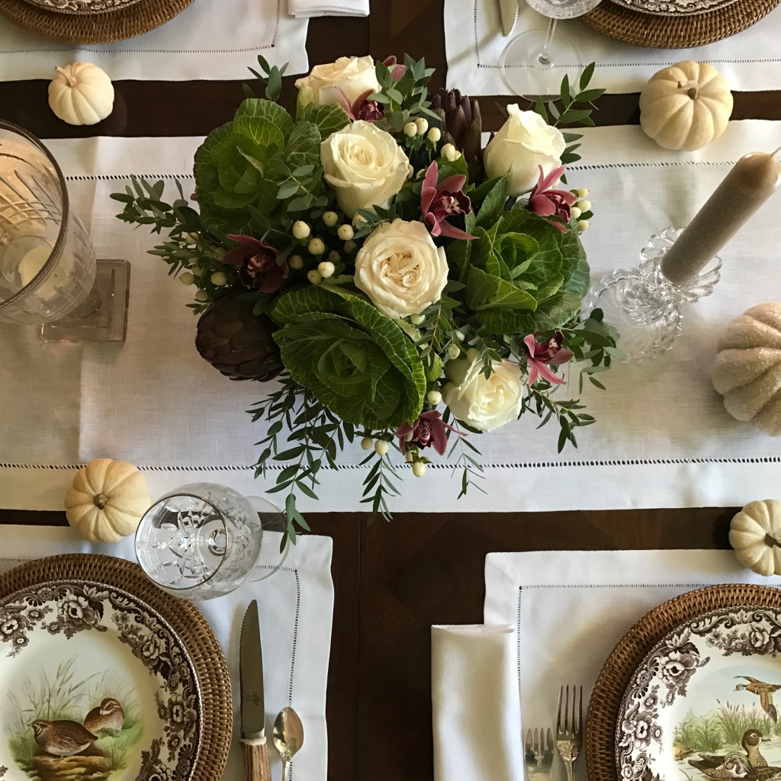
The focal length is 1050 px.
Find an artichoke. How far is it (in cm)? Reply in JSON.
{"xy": [238, 340], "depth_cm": 79.0}
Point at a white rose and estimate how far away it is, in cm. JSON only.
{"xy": [400, 268], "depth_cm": 70.0}
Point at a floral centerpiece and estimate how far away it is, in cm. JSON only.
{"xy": [386, 268], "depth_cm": 70.1}
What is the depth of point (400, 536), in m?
1.012
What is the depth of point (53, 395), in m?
1.030
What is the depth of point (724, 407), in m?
1.017
